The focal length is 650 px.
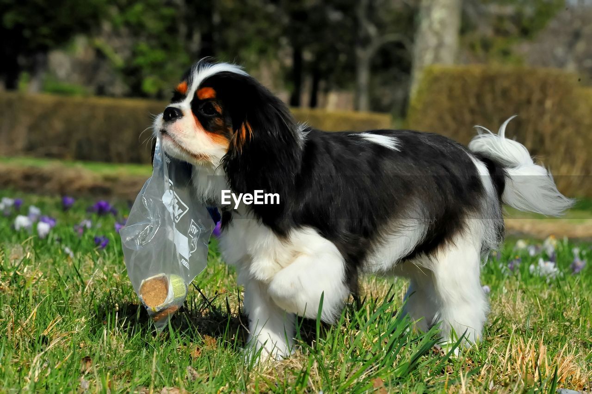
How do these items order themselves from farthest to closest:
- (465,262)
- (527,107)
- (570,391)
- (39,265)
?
(527,107) → (39,265) → (465,262) → (570,391)

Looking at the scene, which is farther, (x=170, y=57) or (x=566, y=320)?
(x=170, y=57)

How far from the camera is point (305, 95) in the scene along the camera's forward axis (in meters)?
46.5

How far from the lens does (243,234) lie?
9.43ft

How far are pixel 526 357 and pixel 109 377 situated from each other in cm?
180

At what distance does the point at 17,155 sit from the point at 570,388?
47.0ft

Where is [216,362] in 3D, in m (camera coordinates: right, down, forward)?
(-0.34, 0.71, 2.78)

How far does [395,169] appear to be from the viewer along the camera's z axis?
3090mm

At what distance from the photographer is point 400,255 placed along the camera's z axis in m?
3.12

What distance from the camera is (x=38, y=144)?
49.8 feet

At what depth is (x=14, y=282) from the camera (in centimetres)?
355

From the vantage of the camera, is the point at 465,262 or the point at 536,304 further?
the point at 536,304

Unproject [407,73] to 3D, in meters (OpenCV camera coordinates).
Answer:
(5.39, -5.97, 31.58)

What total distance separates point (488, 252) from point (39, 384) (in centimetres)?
228

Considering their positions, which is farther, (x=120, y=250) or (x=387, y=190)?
(x=120, y=250)

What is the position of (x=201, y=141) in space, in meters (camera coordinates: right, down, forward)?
(-0.39, -0.23, 2.71)

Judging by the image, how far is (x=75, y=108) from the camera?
1505 cm

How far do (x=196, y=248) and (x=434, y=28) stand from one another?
11.2 m

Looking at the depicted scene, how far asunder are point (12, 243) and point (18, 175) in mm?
8478

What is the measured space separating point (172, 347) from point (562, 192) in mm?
9659

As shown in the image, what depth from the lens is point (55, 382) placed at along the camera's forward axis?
8.01 feet

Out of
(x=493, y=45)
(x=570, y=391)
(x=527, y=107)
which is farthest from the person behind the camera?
(x=493, y=45)

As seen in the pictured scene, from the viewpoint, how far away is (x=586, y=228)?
976 centimetres
